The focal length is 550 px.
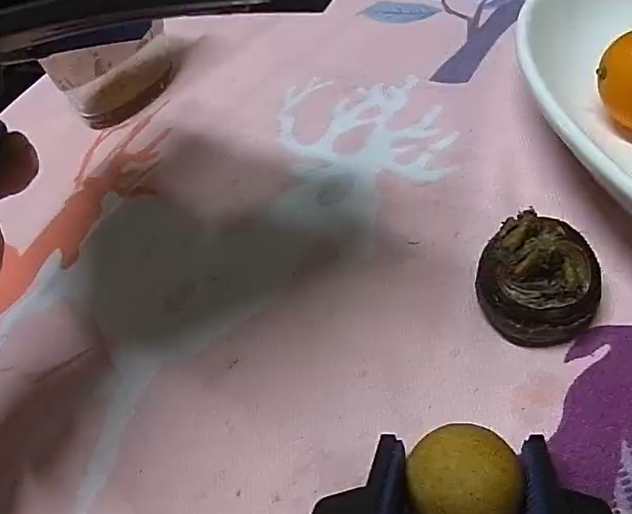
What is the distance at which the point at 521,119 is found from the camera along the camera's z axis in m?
0.192

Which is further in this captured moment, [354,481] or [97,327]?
[97,327]

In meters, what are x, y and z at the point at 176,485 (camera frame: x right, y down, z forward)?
(-0.042, 0.062, 0.143)

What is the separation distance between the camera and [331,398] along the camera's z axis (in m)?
0.147

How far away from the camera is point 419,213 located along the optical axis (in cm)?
18.0

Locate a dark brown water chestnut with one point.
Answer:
(538,280)

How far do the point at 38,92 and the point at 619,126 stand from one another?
0.405 meters

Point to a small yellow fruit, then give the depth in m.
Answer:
(463, 480), 0.102 m

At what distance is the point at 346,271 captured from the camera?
0.572 ft

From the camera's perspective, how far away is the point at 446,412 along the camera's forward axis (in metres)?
0.133

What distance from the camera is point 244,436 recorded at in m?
0.147

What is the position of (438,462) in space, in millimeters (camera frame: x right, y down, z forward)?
(24, 43, 106)

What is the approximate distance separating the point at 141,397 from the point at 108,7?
122 mm

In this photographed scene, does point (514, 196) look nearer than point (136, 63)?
Yes

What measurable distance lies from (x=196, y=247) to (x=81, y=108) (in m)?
0.167

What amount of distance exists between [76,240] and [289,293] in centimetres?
12.2

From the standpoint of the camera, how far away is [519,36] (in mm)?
170

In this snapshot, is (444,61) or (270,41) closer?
(444,61)

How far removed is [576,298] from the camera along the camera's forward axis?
0.418ft
